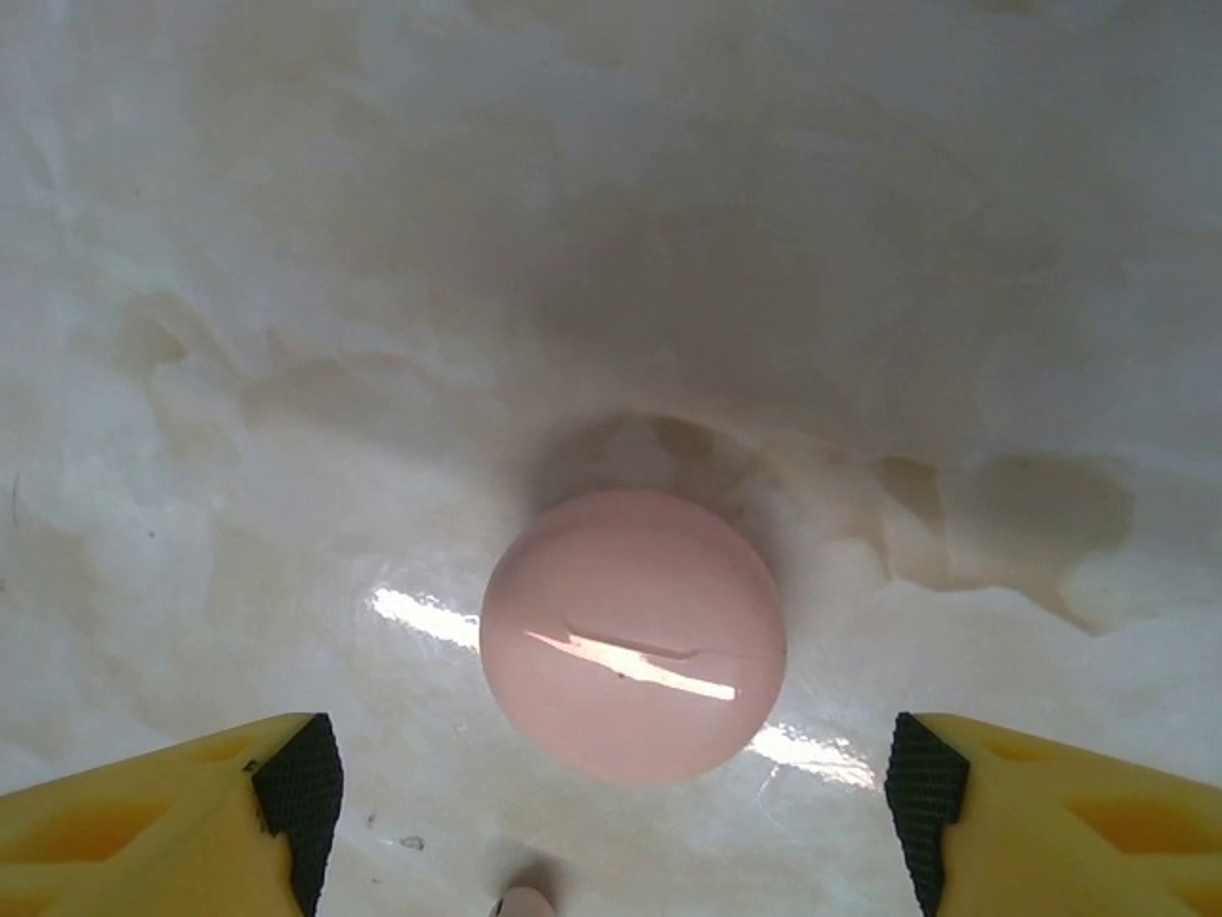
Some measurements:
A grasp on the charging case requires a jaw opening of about 1.9in.
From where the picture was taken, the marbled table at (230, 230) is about 5.0in away.
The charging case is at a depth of 4.5in.
